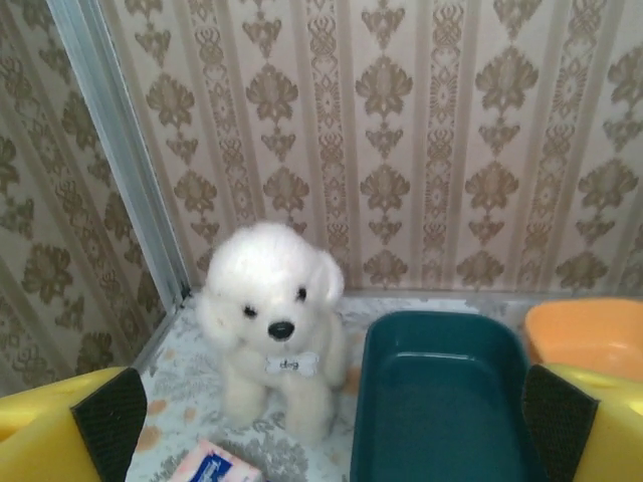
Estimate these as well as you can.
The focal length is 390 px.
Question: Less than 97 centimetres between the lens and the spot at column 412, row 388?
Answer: Yes

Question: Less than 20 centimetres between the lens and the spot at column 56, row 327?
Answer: No

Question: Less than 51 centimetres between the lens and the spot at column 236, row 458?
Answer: Yes

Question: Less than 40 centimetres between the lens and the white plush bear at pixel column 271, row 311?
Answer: Yes

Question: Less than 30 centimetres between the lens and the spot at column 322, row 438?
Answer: No

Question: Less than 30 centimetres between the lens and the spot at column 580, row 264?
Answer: No

